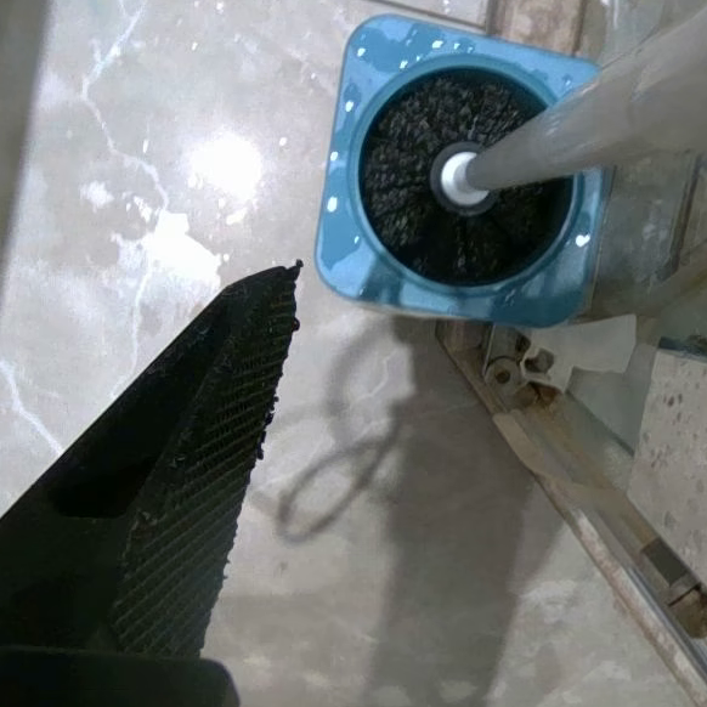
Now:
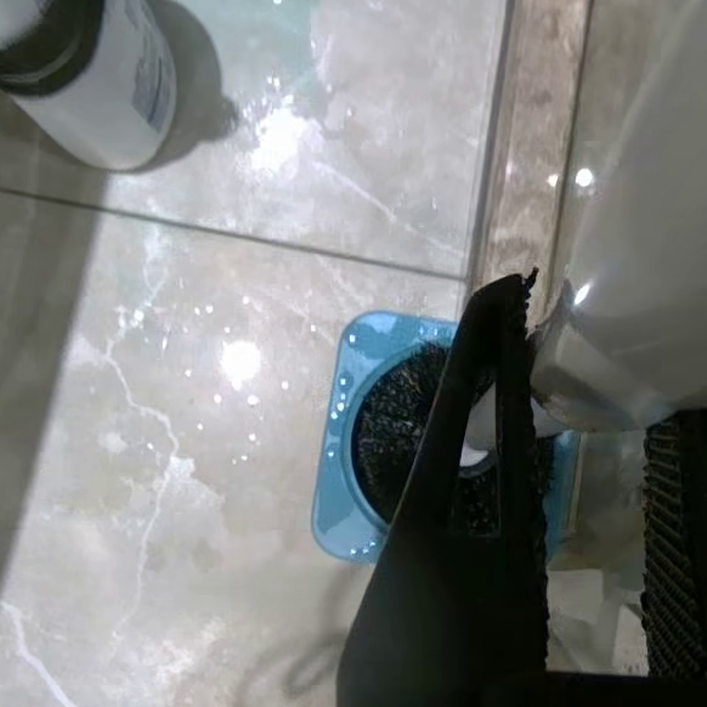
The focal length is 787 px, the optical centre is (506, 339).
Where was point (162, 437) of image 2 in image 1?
[150, 191]
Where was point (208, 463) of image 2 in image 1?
[201, 221]
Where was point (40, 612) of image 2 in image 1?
[33, 370]
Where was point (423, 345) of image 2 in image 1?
[442, 60]
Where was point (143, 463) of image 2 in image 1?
[131, 218]
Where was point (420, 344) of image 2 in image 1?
[439, 59]
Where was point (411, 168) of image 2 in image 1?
out of view
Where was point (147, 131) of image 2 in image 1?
out of view
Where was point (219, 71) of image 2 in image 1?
out of view
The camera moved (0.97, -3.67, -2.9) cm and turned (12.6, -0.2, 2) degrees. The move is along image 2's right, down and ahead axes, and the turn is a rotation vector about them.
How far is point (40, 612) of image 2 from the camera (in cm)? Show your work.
Same point in image 1: (33, 370)
Lens distortion: too large to triangulate
Depth by eye ~ 43.9 cm
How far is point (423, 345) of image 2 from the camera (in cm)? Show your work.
Same point in image 1: (442, 60)
Lens distortion: small
Corrected for the turn = (442, 60) rotated by (-12.6, 0.2, -2) degrees = (442, 246)
Parallax in y = 246 - 345 = -99 px
Pixels from centre = 246 - 339 = -93 px
Depth = (focal length * move down - pixels from centre * move ahead) / parallax = (787 * (-3.67) - (-93) * (-2.9)) / (-99) = (-2888.29 - 269.7) / (-99) = -3157.99 / (-99) = 31.9 cm
